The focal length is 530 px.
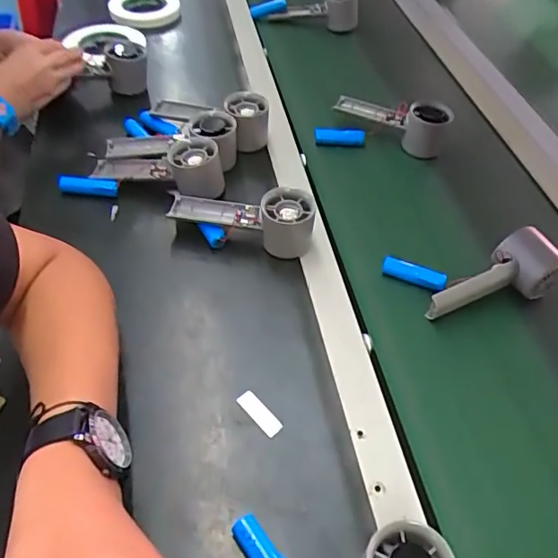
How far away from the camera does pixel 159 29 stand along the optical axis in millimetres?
837

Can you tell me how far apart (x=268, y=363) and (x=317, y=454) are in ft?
0.304

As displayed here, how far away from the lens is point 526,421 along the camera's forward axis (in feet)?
1.648

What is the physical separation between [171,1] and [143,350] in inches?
27.17

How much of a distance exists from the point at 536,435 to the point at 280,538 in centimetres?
26.2

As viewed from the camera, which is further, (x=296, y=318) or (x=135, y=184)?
(x=135, y=184)

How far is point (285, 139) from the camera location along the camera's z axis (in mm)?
699

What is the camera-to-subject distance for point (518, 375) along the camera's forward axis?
20.71 inches

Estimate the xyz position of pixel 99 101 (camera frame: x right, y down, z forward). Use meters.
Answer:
(-0.269, -0.265, 0.786)

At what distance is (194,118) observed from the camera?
0.653 metres

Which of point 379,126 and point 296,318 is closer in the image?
point 296,318

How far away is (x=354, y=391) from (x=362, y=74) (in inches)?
26.32

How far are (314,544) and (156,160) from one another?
0.428 meters

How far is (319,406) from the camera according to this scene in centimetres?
45.6

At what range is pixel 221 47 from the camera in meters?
0.910

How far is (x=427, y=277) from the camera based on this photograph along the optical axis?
1.814ft

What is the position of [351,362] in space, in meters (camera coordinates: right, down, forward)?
(0.067, 0.078, 0.490)

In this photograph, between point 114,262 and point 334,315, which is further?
point 114,262

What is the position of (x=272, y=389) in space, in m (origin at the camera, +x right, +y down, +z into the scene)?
(-0.006, 0.098, 0.465)

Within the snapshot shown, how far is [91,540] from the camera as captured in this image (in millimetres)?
227

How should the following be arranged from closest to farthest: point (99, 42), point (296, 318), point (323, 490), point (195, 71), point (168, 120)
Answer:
point (323, 490), point (296, 318), point (168, 120), point (99, 42), point (195, 71)

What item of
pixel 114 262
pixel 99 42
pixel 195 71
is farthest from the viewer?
pixel 195 71

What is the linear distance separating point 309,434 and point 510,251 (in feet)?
0.937
